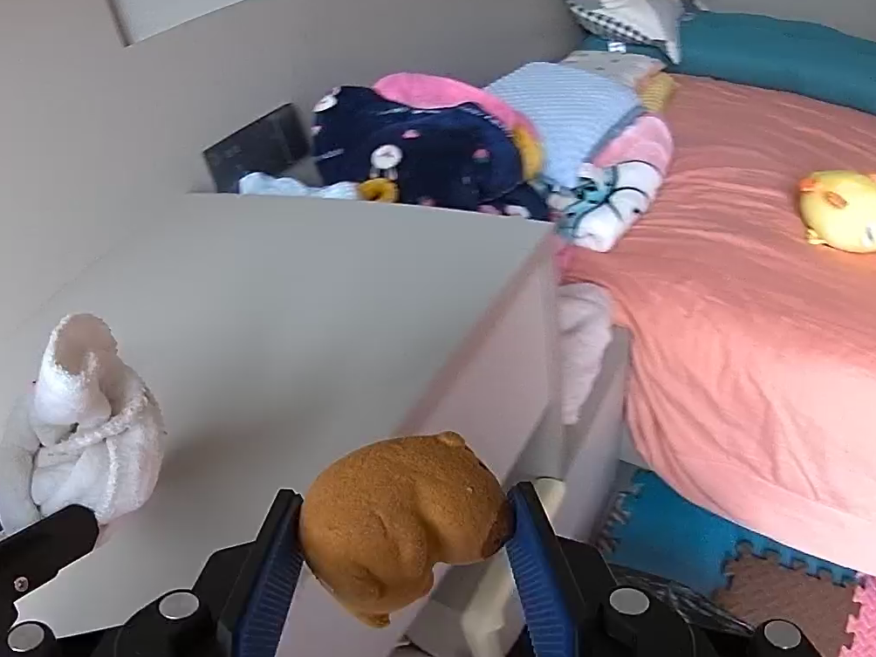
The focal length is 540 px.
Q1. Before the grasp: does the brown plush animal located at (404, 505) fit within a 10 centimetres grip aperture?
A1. Yes.

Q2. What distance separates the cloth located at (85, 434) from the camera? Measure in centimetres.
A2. 14.8 centimetres.

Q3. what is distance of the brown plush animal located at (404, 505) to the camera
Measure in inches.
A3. 4.2 inches.

